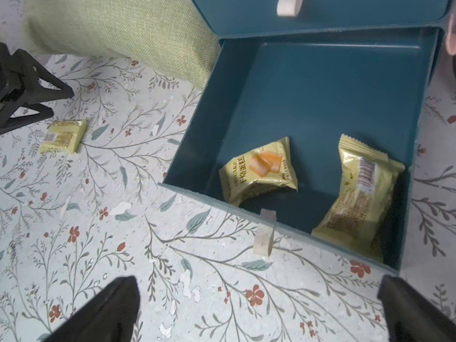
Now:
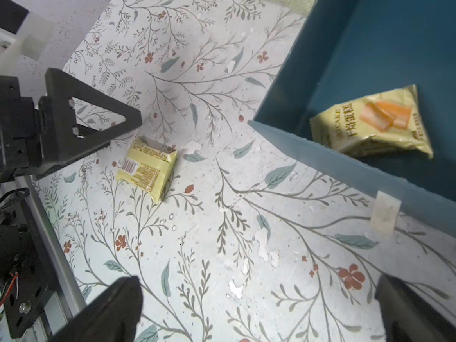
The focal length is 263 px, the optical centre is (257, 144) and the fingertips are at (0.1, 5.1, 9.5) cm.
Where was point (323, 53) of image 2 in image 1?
[223, 117]
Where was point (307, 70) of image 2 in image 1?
[210, 132]
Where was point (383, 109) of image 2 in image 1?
[264, 158]
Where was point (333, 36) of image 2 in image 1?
[230, 102]
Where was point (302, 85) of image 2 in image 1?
[209, 143]
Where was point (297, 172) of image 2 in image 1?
[211, 216]
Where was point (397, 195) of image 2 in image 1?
[269, 225]
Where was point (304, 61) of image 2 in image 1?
[206, 126]
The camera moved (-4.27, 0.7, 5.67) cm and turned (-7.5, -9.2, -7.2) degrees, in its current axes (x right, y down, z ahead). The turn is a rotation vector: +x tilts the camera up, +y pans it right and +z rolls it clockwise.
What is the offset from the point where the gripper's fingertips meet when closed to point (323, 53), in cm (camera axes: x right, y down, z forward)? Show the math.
Match in image 1: (223, 117)
Lens distortion: small
Without the rotation = (223, 117) rotated by (7.5, 9.2, 7.2) degrees = (271, 80)
Disparity in x = 271 - 323 = -52 px
Pixels from centre = 271 - 257 = 14 px
Depth = (focal length × move right - pixels from centre × move ahead) / disparity = (263 × (-4.27) - 14 × 5.67) / (-52) = (-1123.01 - 79.38) / (-52) = -1202.39 / (-52) = 23.1 cm
Right of the camera ≈ 5.7 cm
Down from the camera ≈ -7.4 cm
From the fingertips = (right, down, depth) - fingertips = (5.7, -7.4, 23.1) - (0.1, 5.1, 9.5) = (5.6, -12.5, 13.6) cm
Between the fingers? no
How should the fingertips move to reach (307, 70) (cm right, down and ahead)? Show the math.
Match in image 1: (210, 132)
Lens distortion: small
Without the rotation = (210, 132) rotated by (7.5, 9.2, 7.2) degrees = (256, 94)
Disparity in x = 256 - 307 = -51 px
Pixels from centre = 256 - 257 = -1 px
Depth = (focal length × move right - pixels from centre × move ahead) / disparity = (263 × (-4.27) - (-1) × 5.67) / (-51) = (-1123.01 - (-5.67)) / (-51) = -1117.34 / (-51) = 21.9 cm
Right of the camera ≈ 4.1 cm
Down from the camera ≈ -5.7 cm
From the fingertips = (right, down, depth) - fingertips = (4.1, -5.7, 21.9) - (0.1, 5.1, 9.5) = (4.0, -10.8, 12.4) cm
Between the fingers? no
